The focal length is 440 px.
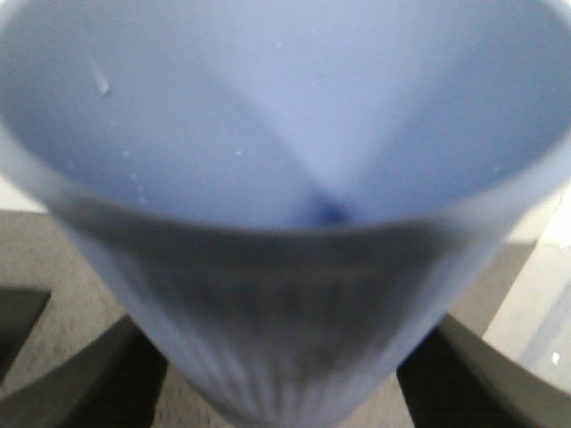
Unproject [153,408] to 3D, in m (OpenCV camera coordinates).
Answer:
(-0.034, 0.052, 0.111)

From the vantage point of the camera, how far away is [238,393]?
0.08 metres

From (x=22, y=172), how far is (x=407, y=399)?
10.0 cm

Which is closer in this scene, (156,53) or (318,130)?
(156,53)

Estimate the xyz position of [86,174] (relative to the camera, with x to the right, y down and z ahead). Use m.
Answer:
(-0.040, -0.006, 0.088)

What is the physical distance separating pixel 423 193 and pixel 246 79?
0.05 metres

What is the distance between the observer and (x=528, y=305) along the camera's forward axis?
1.338ft

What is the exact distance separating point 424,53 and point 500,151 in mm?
28

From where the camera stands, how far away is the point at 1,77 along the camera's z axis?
6.9 centimetres

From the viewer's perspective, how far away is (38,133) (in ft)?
0.25

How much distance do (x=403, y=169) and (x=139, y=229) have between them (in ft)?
0.23

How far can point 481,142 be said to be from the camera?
0.09 meters

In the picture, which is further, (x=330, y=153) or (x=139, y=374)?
(x=330, y=153)

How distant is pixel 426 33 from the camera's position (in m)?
0.10

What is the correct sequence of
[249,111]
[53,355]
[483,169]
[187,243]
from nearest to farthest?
[187,243] → [483,169] → [249,111] → [53,355]

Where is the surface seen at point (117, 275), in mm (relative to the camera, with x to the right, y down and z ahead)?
(-25, 11, 65)

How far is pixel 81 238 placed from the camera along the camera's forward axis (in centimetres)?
6.5

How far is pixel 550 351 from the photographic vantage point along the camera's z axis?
1.204ft

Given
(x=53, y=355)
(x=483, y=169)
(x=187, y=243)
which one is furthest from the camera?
(x=53, y=355)

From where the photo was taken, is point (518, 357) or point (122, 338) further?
point (518, 357)

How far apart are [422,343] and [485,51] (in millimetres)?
64

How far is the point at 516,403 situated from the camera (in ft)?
0.24
